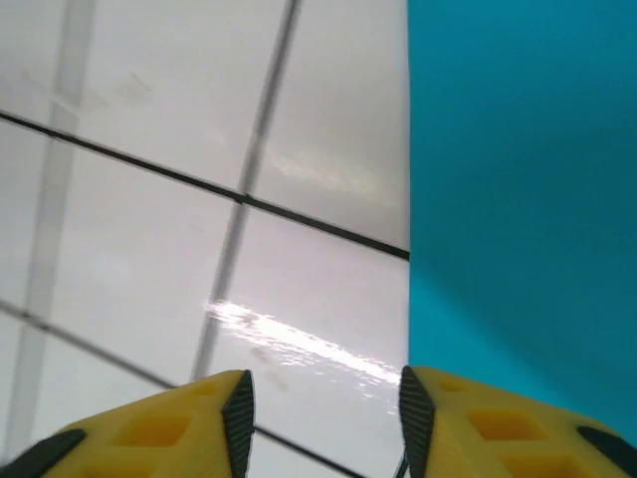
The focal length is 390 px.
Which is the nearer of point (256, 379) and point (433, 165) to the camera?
point (433, 165)

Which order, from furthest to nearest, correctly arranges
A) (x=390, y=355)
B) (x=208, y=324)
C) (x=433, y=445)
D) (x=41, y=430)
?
(x=41, y=430) > (x=208, y=324) > (x=390, y=355) > (x=433, y=445)

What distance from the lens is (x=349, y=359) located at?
0.540ft

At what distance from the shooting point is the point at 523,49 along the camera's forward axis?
0.13m

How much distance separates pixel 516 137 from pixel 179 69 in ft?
0.45

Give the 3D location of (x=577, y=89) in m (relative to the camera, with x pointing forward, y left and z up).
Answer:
(0.129, -0.086, 0.051)

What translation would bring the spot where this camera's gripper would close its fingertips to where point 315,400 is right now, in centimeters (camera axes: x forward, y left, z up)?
(7.8, 0.3, -3.4)

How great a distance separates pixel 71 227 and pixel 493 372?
0.20 meters

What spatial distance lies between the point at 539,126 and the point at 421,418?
10.9 centimetres

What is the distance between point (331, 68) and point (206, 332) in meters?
0.13

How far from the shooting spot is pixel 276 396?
176 mm

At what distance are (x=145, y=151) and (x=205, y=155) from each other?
0.03 m

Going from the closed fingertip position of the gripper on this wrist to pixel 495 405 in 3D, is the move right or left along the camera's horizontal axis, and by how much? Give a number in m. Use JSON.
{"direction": "right", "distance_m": 0.030}

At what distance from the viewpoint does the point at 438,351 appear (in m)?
0.15

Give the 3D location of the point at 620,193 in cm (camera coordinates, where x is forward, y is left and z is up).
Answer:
(13.0, -10.1, 1.7)

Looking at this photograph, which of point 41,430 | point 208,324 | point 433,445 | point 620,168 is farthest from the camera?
point 41,430

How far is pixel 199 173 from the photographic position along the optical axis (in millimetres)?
171

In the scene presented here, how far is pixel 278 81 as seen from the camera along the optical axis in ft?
0.51

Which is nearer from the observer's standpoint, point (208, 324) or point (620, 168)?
point (620, 168)

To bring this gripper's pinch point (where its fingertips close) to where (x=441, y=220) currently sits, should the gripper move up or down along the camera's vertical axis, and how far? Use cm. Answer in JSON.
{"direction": "up", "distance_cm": 4.3}

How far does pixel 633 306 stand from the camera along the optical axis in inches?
5.25

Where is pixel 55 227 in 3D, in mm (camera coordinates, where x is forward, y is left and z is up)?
(196, 133, 8)

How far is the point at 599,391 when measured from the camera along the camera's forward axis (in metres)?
0.14

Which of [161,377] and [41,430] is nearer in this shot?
[161,377]

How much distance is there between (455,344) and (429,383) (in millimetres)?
79

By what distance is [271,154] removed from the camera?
16.1 centimetres

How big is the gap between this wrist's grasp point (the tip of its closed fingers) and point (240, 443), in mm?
23
